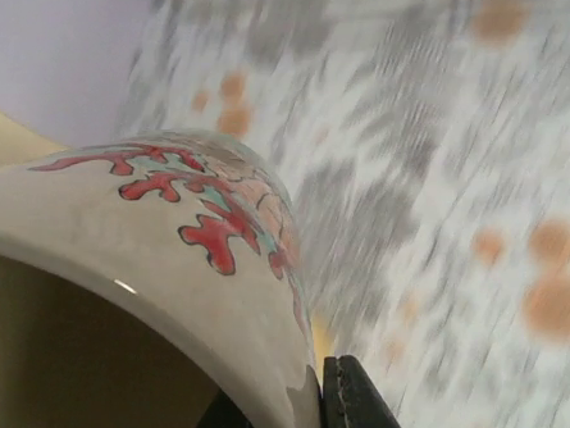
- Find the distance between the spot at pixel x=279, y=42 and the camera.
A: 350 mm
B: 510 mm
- B
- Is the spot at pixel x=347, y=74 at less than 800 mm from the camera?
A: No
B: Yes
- B
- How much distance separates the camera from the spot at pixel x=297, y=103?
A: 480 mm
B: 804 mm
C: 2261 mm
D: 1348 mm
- A
